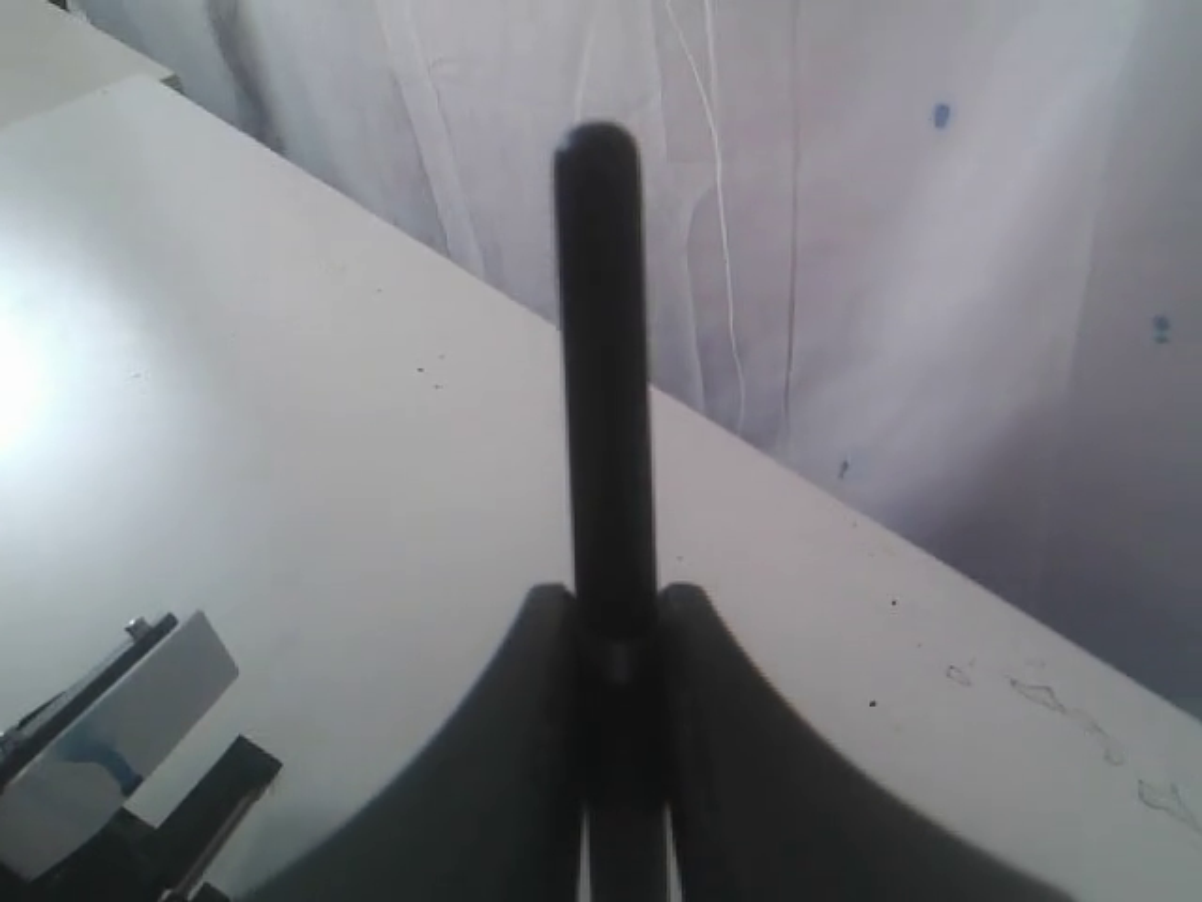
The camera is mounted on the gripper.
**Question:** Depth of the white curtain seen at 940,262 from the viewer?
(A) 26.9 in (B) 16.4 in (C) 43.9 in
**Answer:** B

